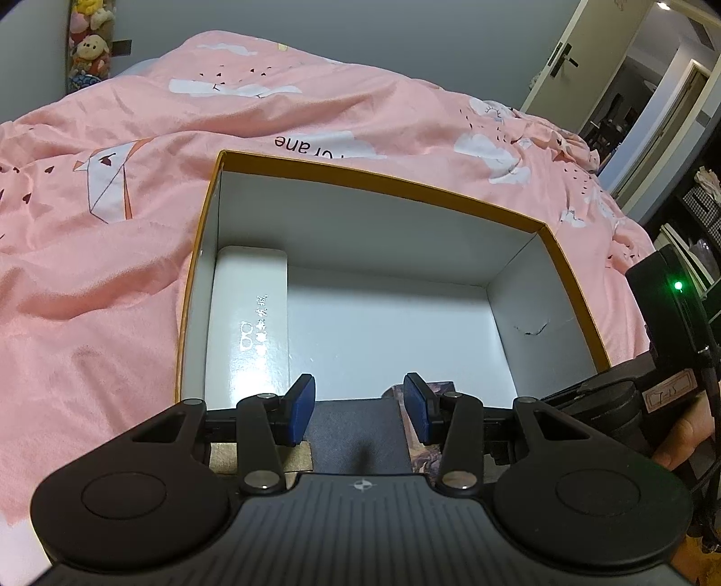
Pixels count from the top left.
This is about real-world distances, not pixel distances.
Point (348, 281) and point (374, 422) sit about 13.3 cm from each other.
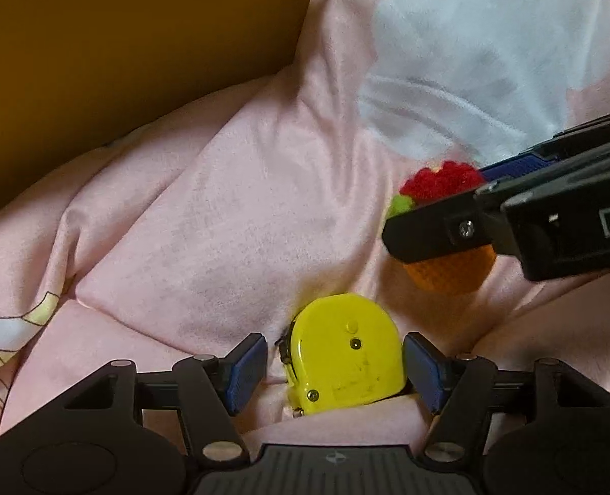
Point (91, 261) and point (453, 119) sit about 17.8 cm from each other.
